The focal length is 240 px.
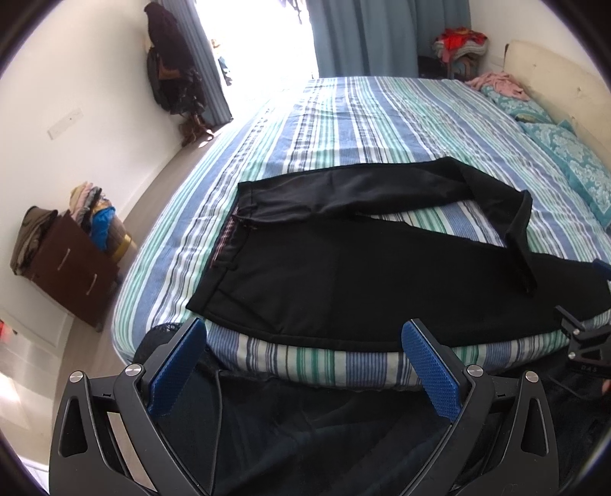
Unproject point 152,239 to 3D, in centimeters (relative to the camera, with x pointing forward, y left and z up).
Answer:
(51.6, 38.5, 3.5)

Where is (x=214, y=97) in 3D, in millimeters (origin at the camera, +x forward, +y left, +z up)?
(2067, 981, 1731)

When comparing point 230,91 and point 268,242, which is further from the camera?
point 230,91

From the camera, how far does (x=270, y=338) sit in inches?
11.76

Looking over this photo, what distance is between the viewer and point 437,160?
479 mm

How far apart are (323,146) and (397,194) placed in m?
0.32

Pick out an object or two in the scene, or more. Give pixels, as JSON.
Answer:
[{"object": "brown dresser", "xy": [72, 263]}]

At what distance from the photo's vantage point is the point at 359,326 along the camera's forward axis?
0.942ft

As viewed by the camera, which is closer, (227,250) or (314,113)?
(227,250)

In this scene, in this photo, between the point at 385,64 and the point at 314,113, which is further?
the point at 385,64

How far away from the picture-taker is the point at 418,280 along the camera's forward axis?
0.31m

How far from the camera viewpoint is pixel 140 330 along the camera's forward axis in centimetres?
35.2

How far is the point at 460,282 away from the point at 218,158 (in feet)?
2.53

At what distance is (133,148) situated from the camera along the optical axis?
5.124 ft

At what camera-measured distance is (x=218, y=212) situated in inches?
20.50

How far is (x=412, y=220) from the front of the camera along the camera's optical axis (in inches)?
15.72

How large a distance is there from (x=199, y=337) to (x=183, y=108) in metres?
2.59

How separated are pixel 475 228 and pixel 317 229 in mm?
309
